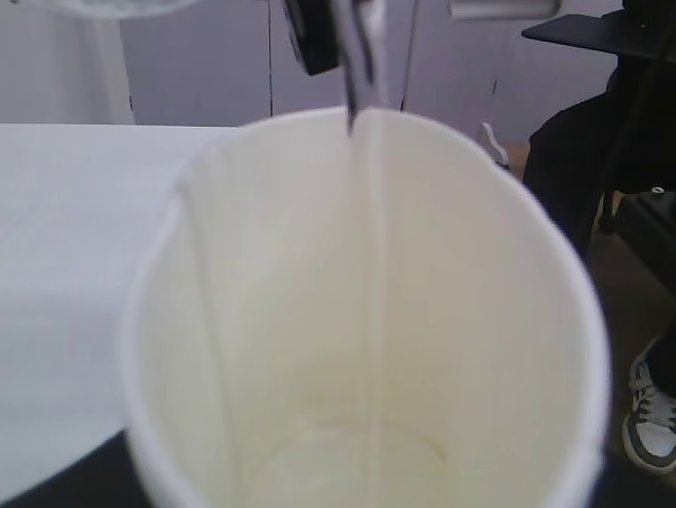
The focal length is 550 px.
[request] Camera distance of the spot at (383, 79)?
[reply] 168 centimetres or so.
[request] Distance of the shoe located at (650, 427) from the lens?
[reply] The depth is 101 centimetres.
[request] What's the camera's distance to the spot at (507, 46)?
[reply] That's 174 centimetres.
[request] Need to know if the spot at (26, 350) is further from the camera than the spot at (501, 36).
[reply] no
